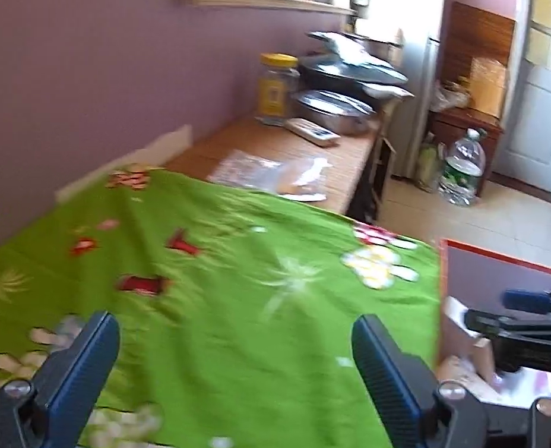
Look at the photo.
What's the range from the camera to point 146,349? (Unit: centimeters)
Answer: 25.1 cm
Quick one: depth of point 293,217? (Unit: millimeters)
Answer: 408 mm
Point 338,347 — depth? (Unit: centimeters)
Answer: 27.2 cm
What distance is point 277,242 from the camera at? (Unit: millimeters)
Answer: 376 mm
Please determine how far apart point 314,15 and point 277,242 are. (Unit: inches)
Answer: 42.7 in
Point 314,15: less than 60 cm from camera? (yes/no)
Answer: No
